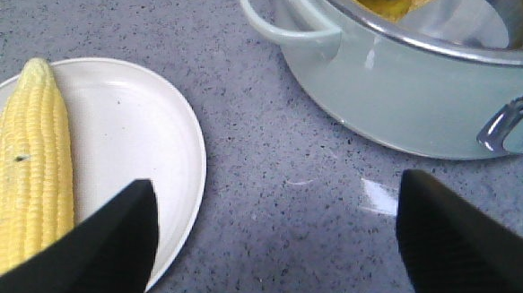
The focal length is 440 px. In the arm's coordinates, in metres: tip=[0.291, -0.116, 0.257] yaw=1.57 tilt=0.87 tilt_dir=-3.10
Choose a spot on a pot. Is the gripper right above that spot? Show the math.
Pot: at (467, 79)
Spot straight below the gripper: (283, 278)
Gap right in the picture ≈ 0.092 m
Gap up in the picture ≈ 0.079 m
Picture right, in the arm's axes = (cos(yaw), sin(yaw)) = (cos(1.57), sin(1.57)) = (0.001, 1.000)
Picture up, in the arm's axes = (-sin(yaw), cos(yaw)) = (-1.000, 0.001)
Move = gap right × picture right + gap up × picture up = 0.092 × (0.001, 1.000) + 0.079 × (-1.000, 0.001) = (-0.079, 0.092) m
Goal = tip + move = (0.291, -0.116) + (-0.079, 0.092) = (0.212, -0.024) m
Distance to move = √((-0.079)² + 0.092²) = 0.121 m
Lined up (within 0.02 m)? 0.121 ≥ 0.02, so no
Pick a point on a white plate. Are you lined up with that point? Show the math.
White plate: at (135, 128)
Spot straight below the gripper: (283, 278)
Gap right in the picture ≈ -0.113 m
Gap up in the picture ≈ 0.105 m
Picture right, in the arm's axes = (cos(yaw), sin(yaw)) = (cos(1.57), sin(1.57)) = (0.001, 1.000)
Picture up, in the arm's axes = (-sin(yaw), cos(yaw)) = (-1.000, 0.001)
Move = gap right × picture right + gap up × picture up = -0.113 × (0.001, 1.000) + 0.105 × (-1.000, 0.001) = (-0.105, -0.113) m
Goal = tip + move = (0.291, -0.116) + (-0.105, -0.113) = (0.186, -0.229) m
Distance to move = √((-0.105)² + (-0.113)²) = 0.154 m
Lined up (within 0.02 m)? 0.154 ≥ 0.02, so no
